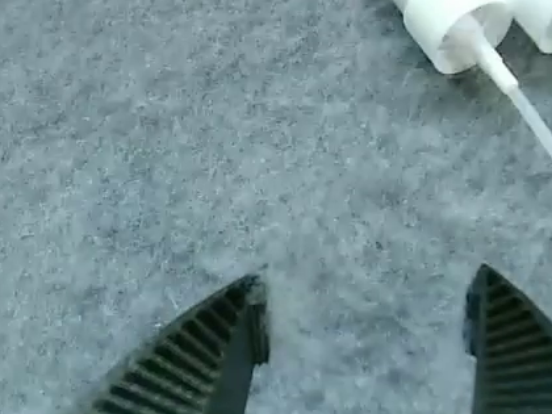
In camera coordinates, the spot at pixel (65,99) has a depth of 21.5 cm.
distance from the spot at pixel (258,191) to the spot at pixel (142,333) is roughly 5.4 cm
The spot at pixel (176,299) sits 17.6 cm from the camera.
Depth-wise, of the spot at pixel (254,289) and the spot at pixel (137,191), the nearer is the spot at pixel (254,289).
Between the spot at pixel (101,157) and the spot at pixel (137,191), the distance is 2.1 cm.
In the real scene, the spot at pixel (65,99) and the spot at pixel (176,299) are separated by 8.9 cm, point to point.
